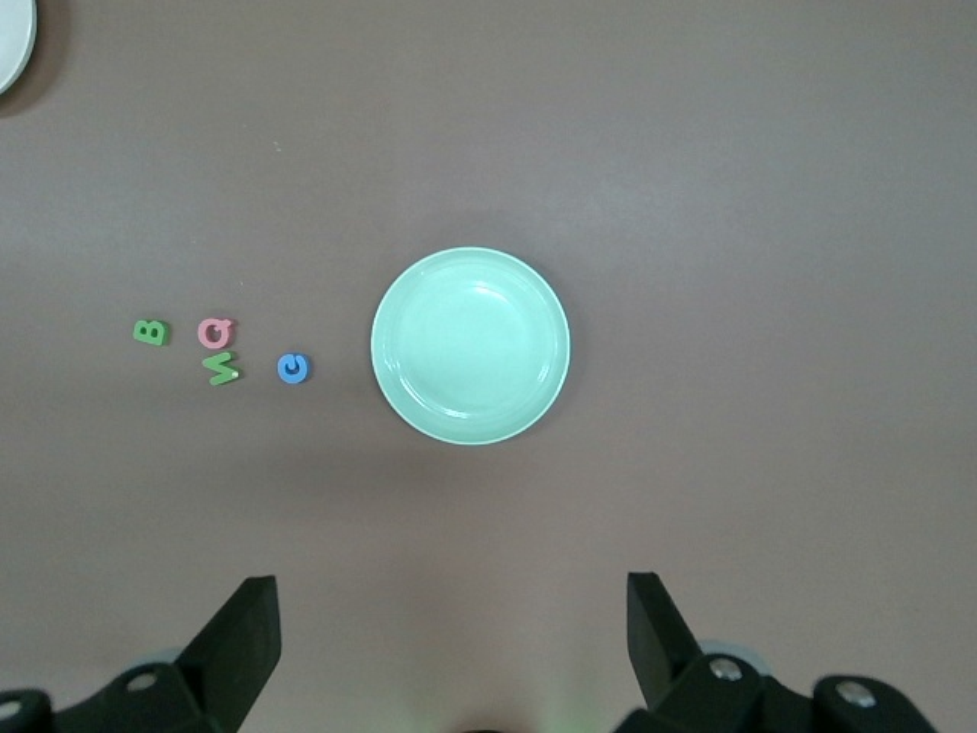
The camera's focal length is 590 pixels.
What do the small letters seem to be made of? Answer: Foam or plastic
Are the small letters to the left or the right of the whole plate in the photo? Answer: Left
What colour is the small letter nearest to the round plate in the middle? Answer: The letter nearest to the plate is blue.
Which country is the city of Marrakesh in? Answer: Marrakesh is in Morocco.
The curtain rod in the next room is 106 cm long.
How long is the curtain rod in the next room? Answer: The curtain rod is 106 cm long.
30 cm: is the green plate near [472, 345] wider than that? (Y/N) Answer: N
